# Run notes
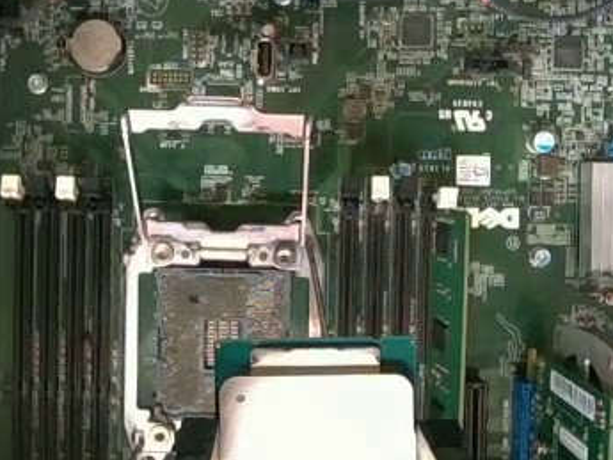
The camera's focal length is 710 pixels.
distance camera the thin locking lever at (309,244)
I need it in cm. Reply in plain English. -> About 26.8 cm from the camera.
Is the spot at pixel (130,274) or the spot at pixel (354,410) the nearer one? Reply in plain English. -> Looks like the spot at pixel (354,410).
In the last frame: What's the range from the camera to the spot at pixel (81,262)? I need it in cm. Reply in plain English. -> It's 26.8 cm away.
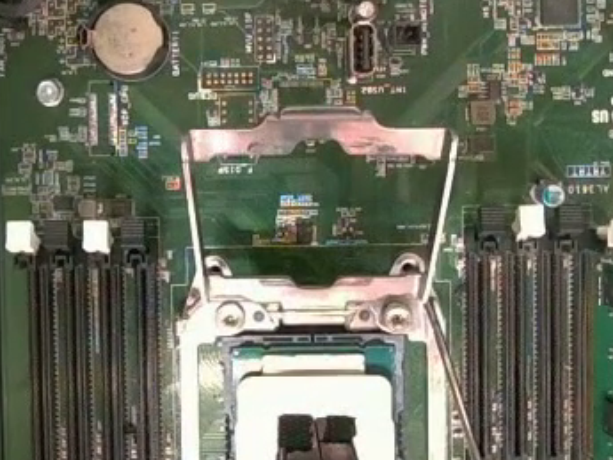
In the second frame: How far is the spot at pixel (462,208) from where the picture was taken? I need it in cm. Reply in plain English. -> Depth: 20.3 cm.
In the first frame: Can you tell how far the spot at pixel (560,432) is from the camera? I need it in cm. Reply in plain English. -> About 24.1 cm from the camera.
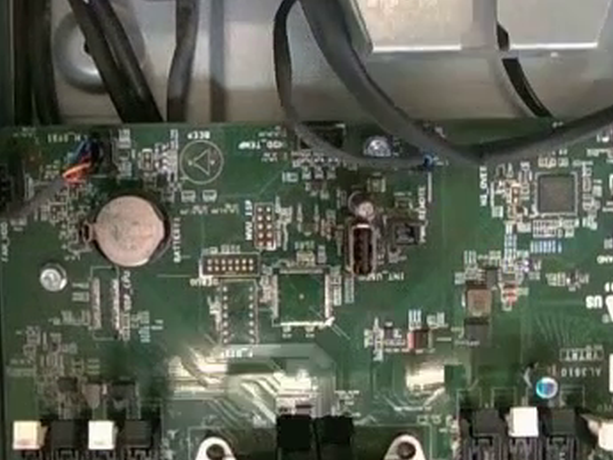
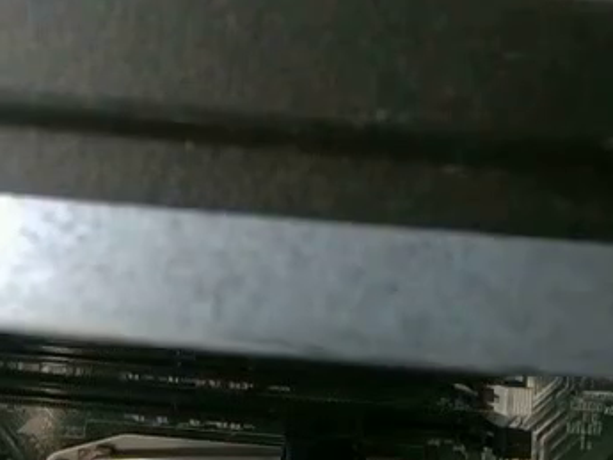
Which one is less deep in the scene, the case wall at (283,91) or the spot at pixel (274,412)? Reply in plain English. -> Closer: the case wall at (283,91)
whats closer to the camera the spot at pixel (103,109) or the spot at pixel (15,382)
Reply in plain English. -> The spot at pixel (103,109), I think.
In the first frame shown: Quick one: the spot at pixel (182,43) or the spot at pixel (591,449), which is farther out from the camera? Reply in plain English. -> The spot at pixel (182,43), by depth.
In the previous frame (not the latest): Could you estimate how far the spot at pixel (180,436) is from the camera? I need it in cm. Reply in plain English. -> Looks like 21.1 cm.
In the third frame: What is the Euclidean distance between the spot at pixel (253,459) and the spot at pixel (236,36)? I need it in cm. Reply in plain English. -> ~12.6 cm
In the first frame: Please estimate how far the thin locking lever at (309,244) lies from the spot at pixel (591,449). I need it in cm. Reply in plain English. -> Close to 11.4 cm.
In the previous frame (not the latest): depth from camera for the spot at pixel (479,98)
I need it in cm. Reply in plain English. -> Depth: 21.4 cm.
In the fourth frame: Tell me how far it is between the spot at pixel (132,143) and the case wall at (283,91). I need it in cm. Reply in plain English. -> Best guess: 0.8 cm.
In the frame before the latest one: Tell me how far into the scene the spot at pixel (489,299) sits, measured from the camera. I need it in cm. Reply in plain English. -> 20.7 cm.
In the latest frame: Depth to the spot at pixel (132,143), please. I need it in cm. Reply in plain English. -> 3.4 cm or so.
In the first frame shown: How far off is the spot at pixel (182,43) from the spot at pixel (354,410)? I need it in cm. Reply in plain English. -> Somewhere around 16.5 cm.
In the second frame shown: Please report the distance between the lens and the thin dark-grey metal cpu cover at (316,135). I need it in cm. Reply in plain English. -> 19.6 cm, roughly.
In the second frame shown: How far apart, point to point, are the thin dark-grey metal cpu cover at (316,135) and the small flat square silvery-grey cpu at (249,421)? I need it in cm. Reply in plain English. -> Best guess: 8.1 cm.
